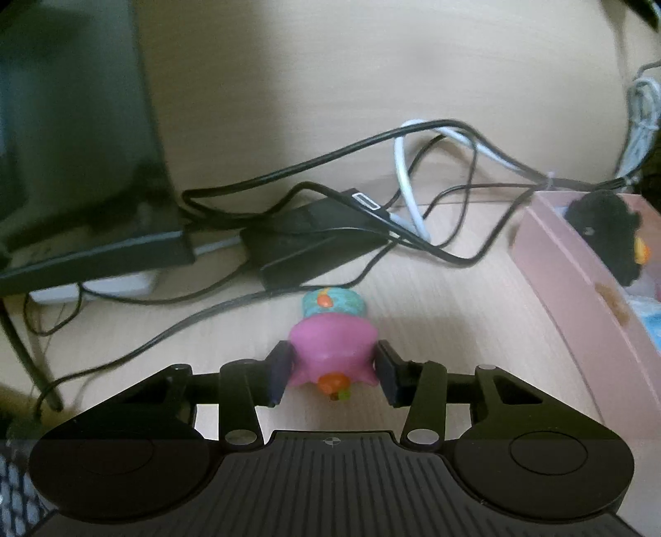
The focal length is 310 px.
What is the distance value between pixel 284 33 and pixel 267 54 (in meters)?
0.02

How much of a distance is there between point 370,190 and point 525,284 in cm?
16.3

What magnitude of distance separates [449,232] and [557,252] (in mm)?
110

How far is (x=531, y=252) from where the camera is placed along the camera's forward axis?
0.639 feet

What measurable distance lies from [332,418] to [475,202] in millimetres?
255

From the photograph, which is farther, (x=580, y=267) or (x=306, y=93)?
(x=306, y=93)

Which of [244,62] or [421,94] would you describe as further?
[421,94]

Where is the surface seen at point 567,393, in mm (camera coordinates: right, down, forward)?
(152, 78, 142)

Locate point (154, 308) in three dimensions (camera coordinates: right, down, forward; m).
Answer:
(-0.141, 0.030, 0.216)

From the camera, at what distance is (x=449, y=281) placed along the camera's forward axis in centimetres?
22.2

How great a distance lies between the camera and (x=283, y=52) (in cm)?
18.9

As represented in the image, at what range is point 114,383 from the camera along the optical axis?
16.8cm

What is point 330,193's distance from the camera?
0.742 ft

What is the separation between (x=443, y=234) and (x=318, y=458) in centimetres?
24.2

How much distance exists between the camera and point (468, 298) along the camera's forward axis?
0.21m

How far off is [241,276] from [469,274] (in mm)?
180

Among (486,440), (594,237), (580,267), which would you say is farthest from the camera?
(594,237)

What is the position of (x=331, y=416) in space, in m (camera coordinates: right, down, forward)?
(0.000, 0.080, 0.156)

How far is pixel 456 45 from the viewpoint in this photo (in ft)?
0.62

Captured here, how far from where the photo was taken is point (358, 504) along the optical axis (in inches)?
1.64

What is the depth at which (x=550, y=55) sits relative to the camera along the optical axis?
0.19 metres

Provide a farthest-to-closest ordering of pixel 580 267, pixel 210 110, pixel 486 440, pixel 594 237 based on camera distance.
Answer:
1. pixel 210 110
2. pixel 594 237
3. pixel 580 267
4. pixel 486 440

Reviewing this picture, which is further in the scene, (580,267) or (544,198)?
(544,198)
